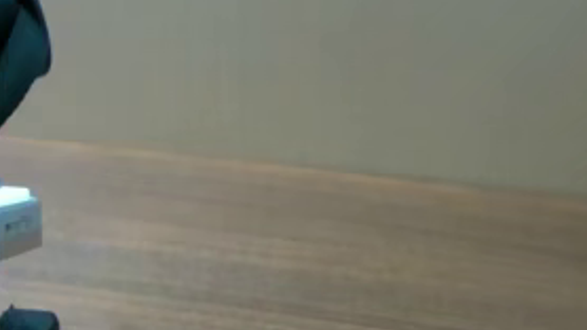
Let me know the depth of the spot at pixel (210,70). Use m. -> 0.65 metres.
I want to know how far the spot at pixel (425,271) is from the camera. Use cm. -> 48 centimetres.
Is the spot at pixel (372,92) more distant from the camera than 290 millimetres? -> Yes.
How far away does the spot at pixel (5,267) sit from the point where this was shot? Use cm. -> 49 centimetres.
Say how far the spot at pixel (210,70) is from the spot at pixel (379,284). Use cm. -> 28 centimetres.
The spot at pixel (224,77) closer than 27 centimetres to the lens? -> No.
